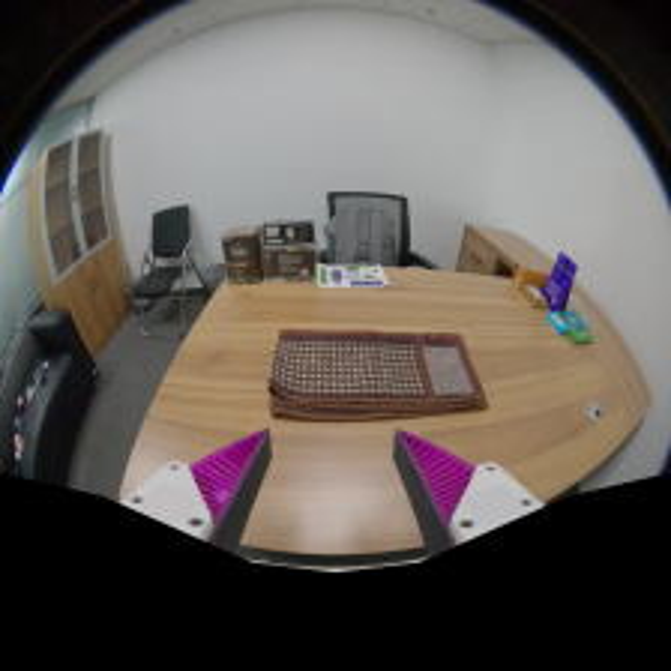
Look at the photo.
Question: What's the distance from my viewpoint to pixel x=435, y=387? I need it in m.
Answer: That's 0.404 m.

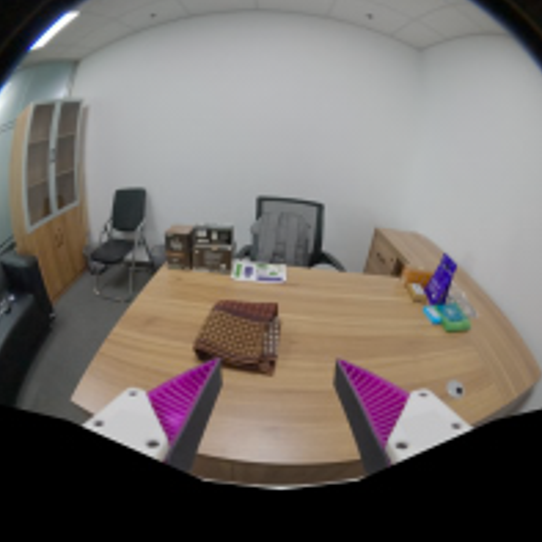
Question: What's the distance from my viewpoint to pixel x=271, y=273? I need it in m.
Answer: That's 0.882 m.

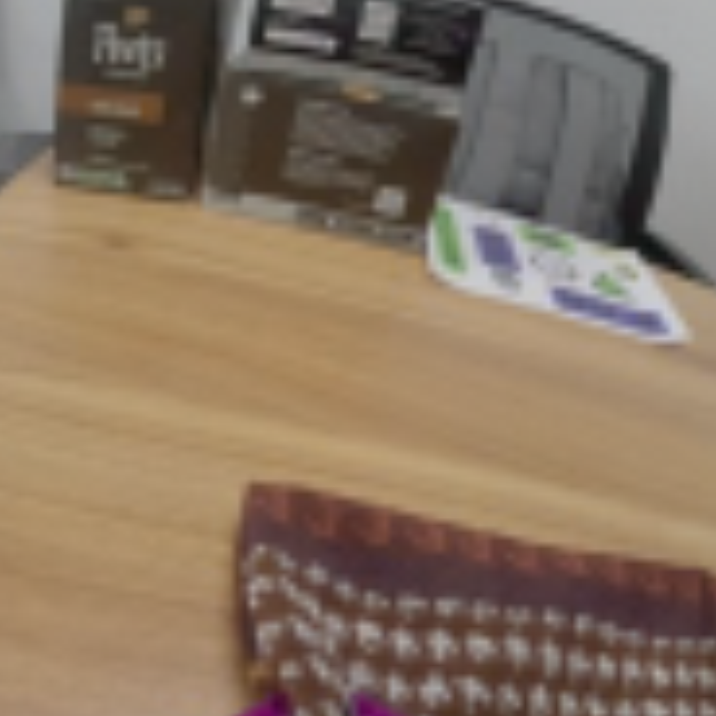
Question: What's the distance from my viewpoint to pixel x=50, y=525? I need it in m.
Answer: That's 0.217 m.

